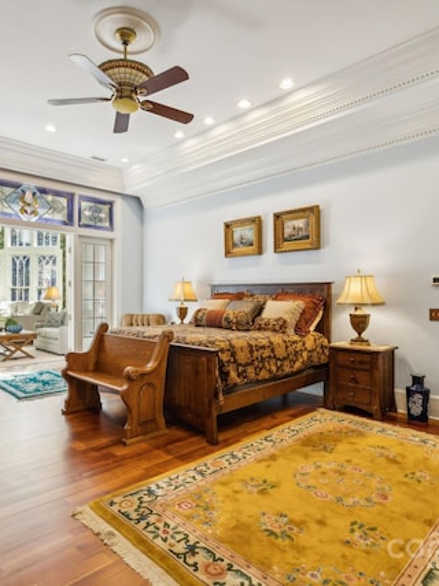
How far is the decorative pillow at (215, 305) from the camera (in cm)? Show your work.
Edge pixels: (200, 304), (228, 304)
Actual size ≈ 35.5 cm
Apparent size = 228 − 200 = 28 px
Focal length ≈ 400 px
Depth = focal length × actual size / apparent size = 400 × 35.5 / 28 = 507.1 cm
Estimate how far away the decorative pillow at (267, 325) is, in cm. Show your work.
Edge pixels: (253, 324), (287, 328)
Actual size ≈ 36.4 cm
Apparent size = √((287 − 253)² + (328 − 324)²) = 34 px
Depth = focal length × actual size / apparent size = 400 × 36.4 / 34 = 428.2 cm
